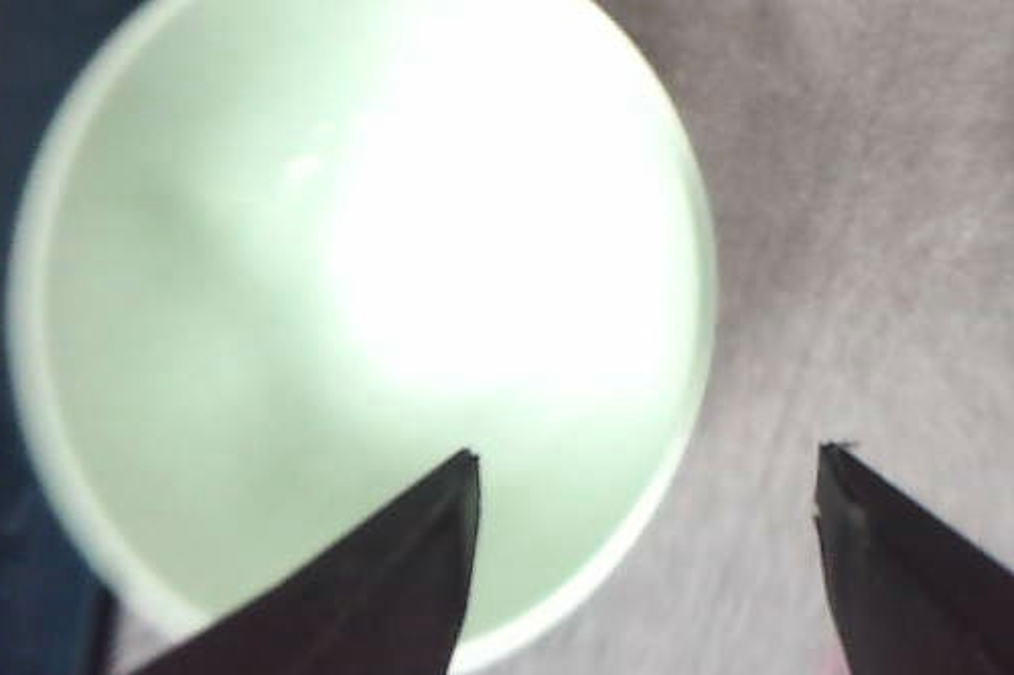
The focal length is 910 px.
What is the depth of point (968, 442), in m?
0.196
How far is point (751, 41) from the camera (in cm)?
20.9
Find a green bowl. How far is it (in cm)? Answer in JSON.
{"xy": [364, 217], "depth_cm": 22.6}
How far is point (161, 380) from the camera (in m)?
0.199
